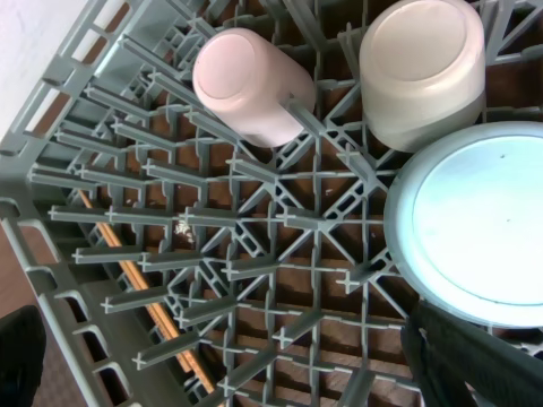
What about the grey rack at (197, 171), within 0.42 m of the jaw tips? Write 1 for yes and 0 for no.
1
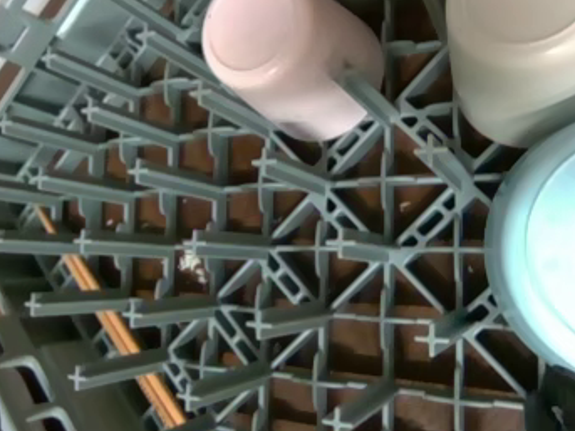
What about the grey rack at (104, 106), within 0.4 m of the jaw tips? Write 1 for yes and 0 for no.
1
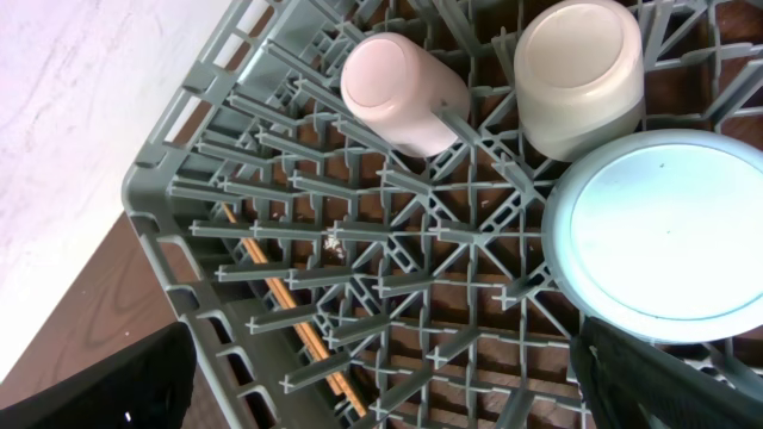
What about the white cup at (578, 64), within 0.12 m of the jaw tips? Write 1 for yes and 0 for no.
0
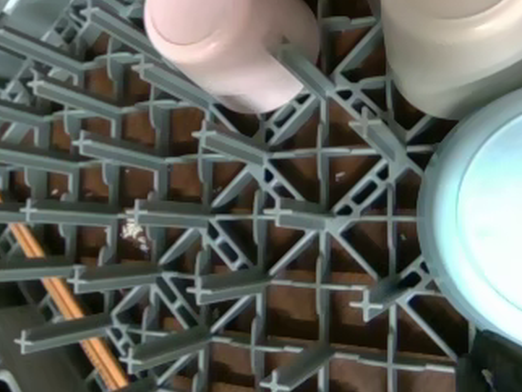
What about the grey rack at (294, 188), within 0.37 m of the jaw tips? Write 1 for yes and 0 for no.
1
